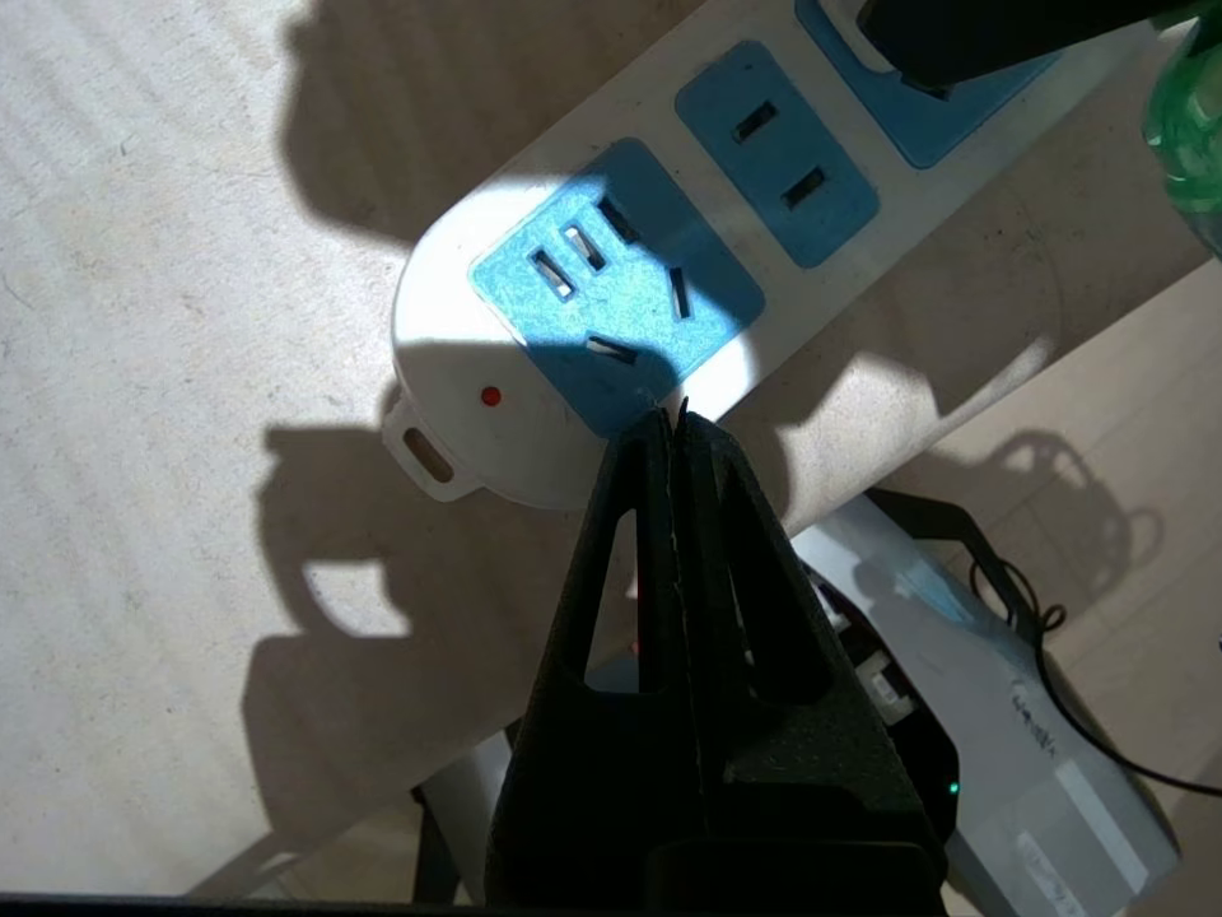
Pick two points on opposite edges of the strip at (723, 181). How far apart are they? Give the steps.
Physical span ≈ 5.7 cm
Endpoints: (629, 65), (835, 319)
Apparent span = sqrt((835 - 629)^2 + (319 - 65)^2) = 327 px
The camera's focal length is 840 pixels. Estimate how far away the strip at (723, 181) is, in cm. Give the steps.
Distance = focal length * physical span / apparent span = 840 * 5.7 / 327 = 14.6 cm
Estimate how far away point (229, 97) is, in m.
0.15
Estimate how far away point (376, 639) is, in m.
0.16
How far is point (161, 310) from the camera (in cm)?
15.4
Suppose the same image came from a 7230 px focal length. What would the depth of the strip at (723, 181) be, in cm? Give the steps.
Distance = focal length * physical span / apparent span = 7230 * 5.7 / 327 = 126.0 cm
